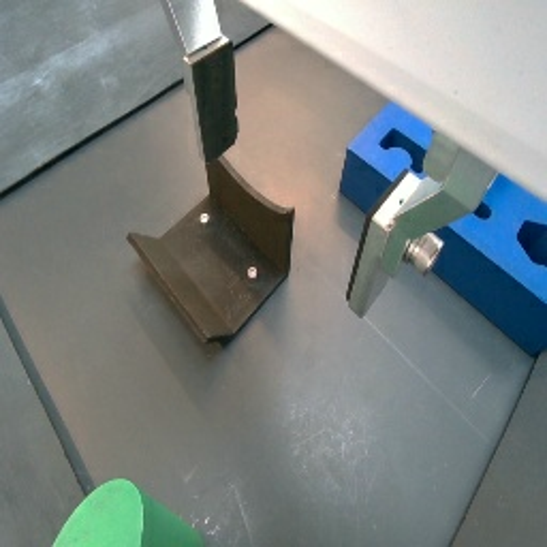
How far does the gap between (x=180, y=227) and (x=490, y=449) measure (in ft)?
1.074

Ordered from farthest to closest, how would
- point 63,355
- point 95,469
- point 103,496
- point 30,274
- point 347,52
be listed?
point 30,274
point 63,355
point 95,469
point 103,496
point 347,52

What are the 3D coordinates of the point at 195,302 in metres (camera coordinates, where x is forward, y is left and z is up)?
(0.305, 0.066, -0.020)

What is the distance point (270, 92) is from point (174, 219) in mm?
211

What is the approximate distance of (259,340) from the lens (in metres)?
0.314

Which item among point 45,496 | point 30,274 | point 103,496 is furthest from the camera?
point 30,274

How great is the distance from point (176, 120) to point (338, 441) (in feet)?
1.193

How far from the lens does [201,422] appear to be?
281mm

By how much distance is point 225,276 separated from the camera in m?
0.336

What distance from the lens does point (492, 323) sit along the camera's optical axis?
12.68 inches

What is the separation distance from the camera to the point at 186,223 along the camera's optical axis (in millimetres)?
364

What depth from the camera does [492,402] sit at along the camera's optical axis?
290 millimetres

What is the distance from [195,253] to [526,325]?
12.46 inches

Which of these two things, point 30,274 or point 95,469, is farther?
point 30,274

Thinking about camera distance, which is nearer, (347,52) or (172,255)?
(347,52)

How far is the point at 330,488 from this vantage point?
26.0cm

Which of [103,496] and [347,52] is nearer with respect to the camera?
[347,52]

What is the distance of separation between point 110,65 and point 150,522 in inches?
17.80

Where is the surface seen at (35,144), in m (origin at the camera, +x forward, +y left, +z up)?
(0.401, 0.282, 0.118)

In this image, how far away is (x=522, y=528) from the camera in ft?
0.725

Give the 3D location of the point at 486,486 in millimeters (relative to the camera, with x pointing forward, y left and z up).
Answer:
(252, -167, -122)

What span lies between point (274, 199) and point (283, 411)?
0.608ft

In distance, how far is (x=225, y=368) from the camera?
302 millimetres
